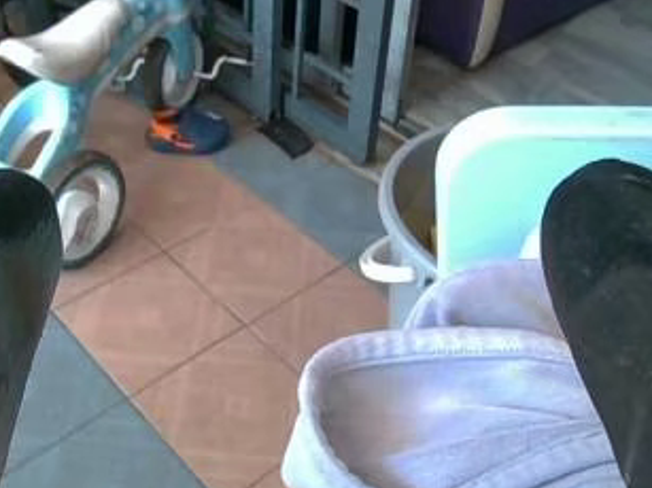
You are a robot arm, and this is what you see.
(1) Need depth of the point at 342,300 from the camera. Report lengths in centimetres.
Solution: Approximately 112.0cm
(2) For this image, is the point at 610,245 less than 3.7cm away from the camera? Return a boolean.
Solution: False
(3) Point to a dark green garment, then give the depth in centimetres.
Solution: Not visible
(4) Which is the more distant of the lavender garment located at 459,423 and the point at 627,143?
Solution: The point at 627,143
